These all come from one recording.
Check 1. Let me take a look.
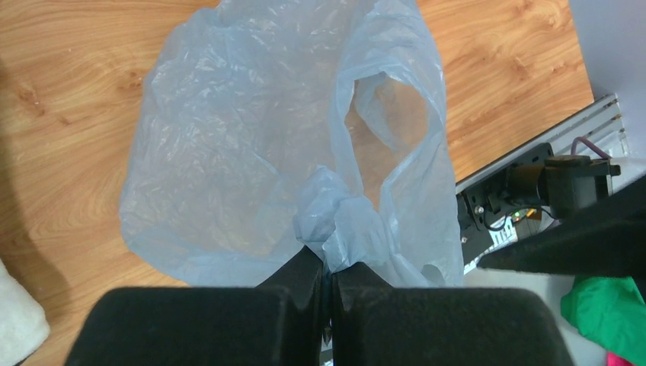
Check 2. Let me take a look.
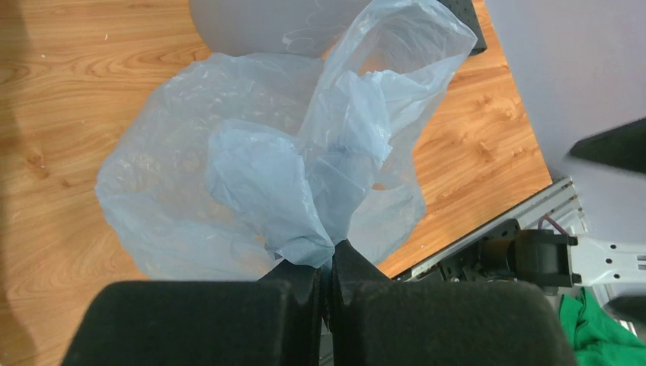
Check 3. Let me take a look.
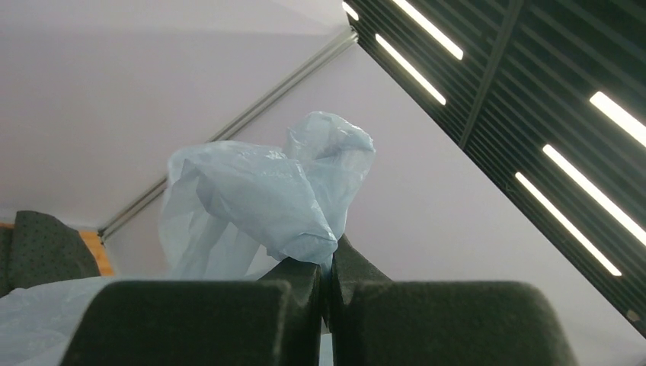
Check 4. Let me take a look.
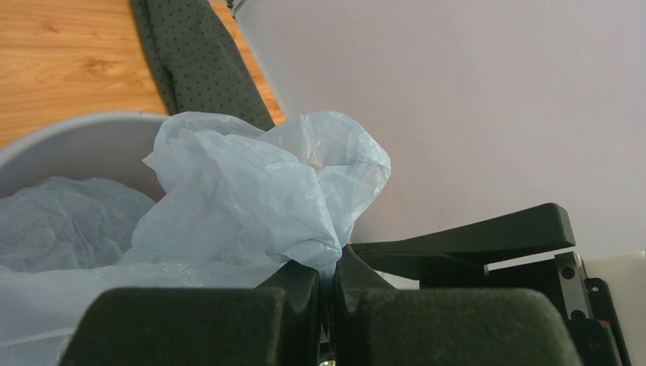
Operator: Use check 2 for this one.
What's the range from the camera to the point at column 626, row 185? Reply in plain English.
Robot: It's about 62cm away.
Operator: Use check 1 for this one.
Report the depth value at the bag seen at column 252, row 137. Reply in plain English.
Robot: It's about 34cm away.
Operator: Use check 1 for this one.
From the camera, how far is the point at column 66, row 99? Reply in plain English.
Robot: The depth is 32cm.
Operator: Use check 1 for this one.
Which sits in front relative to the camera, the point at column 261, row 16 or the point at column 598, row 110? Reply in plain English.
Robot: The point at column 261, row 16 sits closer.
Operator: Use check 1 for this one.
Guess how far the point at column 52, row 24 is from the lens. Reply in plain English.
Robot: 31cm, roughly.
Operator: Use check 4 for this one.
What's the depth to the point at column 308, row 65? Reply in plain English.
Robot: Maybe 79cm.
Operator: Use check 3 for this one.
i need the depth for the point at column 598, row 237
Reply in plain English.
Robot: I'd estimate 323cm.
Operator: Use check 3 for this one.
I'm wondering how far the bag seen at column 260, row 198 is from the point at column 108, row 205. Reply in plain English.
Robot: That's roughly 101cm.
